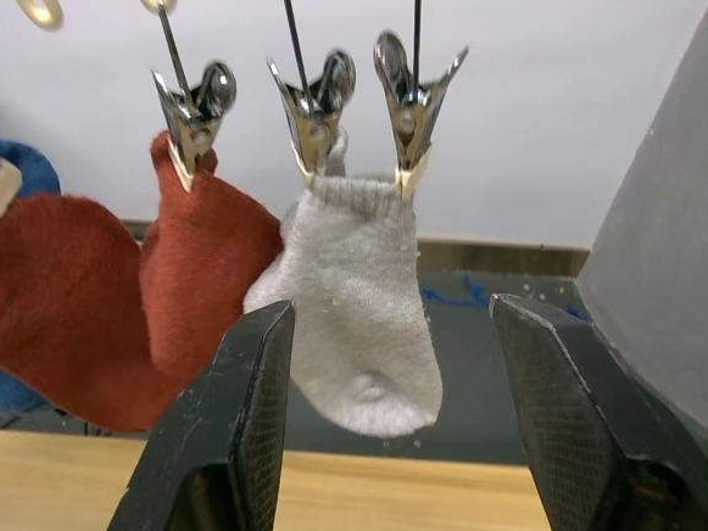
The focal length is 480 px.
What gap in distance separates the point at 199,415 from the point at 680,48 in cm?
91.0

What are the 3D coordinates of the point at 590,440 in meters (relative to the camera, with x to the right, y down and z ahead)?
(0.032, 0.024, 0.064)

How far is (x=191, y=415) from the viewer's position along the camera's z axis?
0.214 ft

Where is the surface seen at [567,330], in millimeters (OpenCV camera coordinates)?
(35, 11, 77)

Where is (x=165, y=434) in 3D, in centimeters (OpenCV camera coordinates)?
(-2.5, 2.3, 6.3)

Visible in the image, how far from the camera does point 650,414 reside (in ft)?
0.201

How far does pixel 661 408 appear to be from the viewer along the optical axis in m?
0.063

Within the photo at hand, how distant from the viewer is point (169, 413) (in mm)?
66

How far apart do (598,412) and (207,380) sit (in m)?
0.055

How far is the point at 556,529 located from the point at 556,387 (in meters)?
0.025

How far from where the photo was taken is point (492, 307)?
0.108 m

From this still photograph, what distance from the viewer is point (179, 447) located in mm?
61

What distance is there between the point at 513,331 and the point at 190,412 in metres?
0.062

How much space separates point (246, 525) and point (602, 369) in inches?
2.13

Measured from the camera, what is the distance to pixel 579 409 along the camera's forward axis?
66 millimetres

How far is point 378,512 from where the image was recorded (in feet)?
1.000

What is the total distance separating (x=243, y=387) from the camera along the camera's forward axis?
0.223 feet
